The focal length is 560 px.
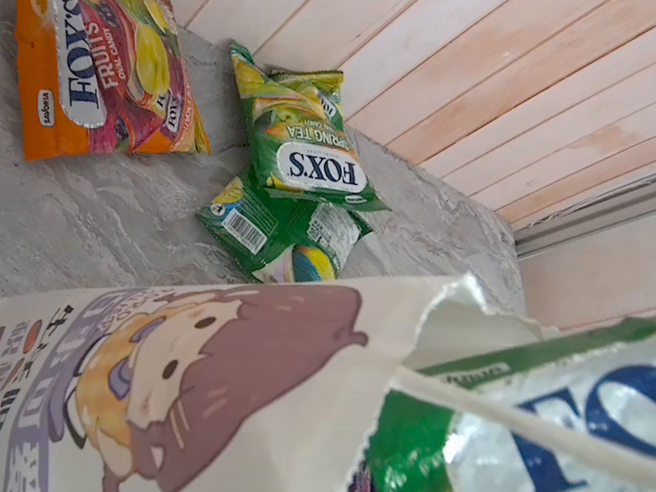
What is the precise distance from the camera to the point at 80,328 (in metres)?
0.192

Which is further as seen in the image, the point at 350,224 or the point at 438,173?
the point at 438,173

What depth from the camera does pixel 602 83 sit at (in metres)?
0.649

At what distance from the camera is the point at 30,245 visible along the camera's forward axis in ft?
1.107

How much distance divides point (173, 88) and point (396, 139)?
33.4cm

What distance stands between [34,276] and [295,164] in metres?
0.231

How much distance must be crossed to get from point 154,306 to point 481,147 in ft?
2.020

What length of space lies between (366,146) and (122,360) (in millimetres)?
541

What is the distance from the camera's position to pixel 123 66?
0.388 m

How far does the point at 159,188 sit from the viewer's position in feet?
1.399

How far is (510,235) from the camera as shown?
891mm

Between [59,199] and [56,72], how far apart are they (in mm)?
77

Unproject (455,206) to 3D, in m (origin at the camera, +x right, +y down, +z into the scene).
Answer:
(0.163, -0.047, 0.787)

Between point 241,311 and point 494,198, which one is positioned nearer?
point 241,311

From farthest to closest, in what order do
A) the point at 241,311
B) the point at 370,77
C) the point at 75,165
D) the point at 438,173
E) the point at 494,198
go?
the point at 494,198 > the point at 438,173 > the point at 370,77 > the point at 75,165 > the point at 241,311

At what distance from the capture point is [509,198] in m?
0.844

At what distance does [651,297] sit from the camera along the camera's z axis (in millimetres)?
815

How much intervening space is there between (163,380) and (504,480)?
80 mm

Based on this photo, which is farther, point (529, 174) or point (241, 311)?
point (529, 174)

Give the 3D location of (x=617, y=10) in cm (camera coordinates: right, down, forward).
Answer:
(25.7, -19.7, 56.4)

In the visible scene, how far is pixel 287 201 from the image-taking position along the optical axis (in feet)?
1.621

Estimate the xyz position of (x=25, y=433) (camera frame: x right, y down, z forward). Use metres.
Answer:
(-0.101, 0.058, 0.173)

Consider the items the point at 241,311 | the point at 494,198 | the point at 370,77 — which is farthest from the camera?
the point at 494,198
